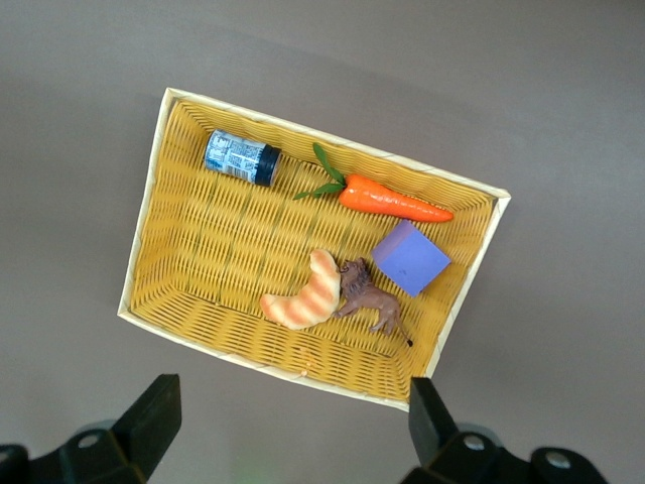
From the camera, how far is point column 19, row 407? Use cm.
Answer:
approx. 57.6 cm
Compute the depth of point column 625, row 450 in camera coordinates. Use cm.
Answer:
approx. 55.3 cm
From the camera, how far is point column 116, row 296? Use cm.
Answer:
approx. 53.3 cm
